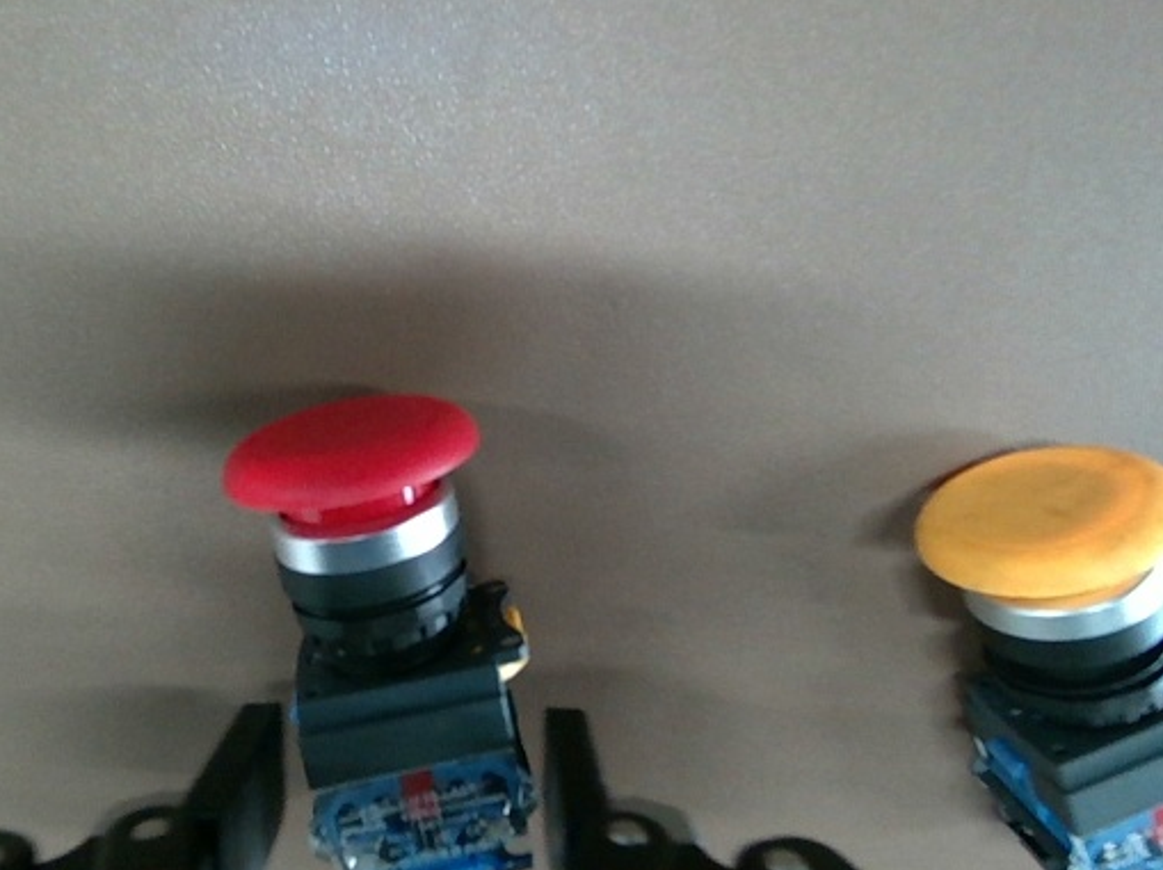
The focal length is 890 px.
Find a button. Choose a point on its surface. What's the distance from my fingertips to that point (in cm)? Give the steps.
Where the fingertips would meet: at (418, 759), depth ≈ 16.4 cm
Button: at (357, 457), depth ≈ 12.7 cm
Ahead = object depth - fingertip depth = 12.7 - 16.4 = -3.7 cm
Right of the fingertips ≈ -0.6 cm
Down from the fingertips ≈ -5.7 cm
Straight-line distance = √(ahead² + right² + down²) = √((-3.7)² + (-0.6)² + (-5.7)²) = 6.8 cm
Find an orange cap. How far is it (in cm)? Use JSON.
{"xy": [1059, 519], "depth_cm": 14.0}
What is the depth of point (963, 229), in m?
0.150
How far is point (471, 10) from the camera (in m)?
0.138
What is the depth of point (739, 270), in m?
0.150
